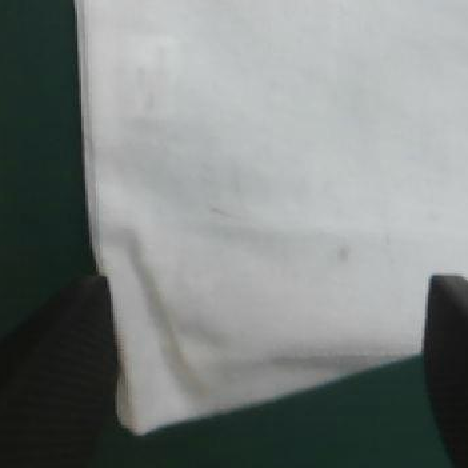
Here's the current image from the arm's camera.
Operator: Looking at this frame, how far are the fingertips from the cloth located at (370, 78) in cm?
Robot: 8.1 cm
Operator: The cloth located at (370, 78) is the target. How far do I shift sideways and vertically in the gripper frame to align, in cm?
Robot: right 2.7 cm / up 2.7 cm
